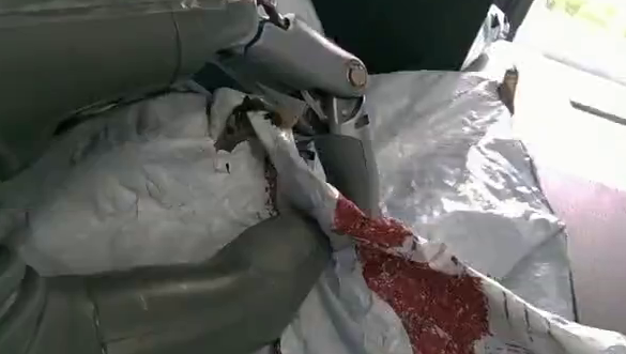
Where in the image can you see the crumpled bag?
(461, 324)

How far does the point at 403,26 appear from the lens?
27.1 centimetres

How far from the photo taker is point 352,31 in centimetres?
28.1

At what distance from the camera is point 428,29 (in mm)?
269

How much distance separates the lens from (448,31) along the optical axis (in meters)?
0.27

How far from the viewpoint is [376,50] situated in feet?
0.93
